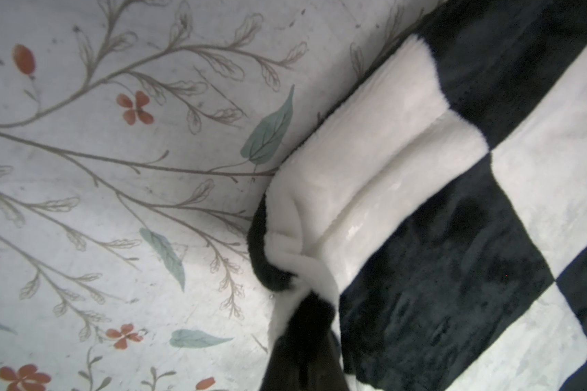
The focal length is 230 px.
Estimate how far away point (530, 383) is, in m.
0.22
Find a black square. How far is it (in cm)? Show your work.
Location: (456, 275)
Edges: (355, 373), (516, 215)
Size in the image = √((516 − 355)² + (373 − 215)²) = 226 px
Physical size ≈ 14.5 cm
Distance = focal length × physical size ÷ size in the image = 230 × 14.5 ÷ 226 = 14.8 cm
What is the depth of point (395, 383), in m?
0.17
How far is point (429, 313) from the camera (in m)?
0.16
